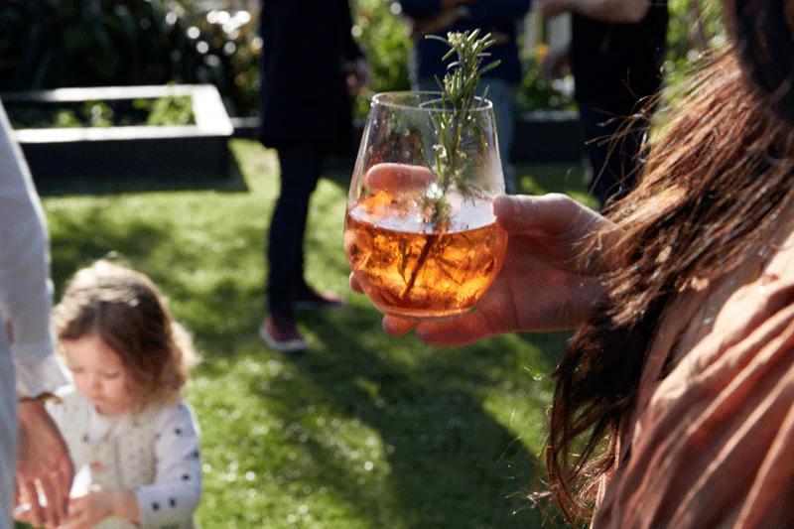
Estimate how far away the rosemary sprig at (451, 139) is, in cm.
119.8
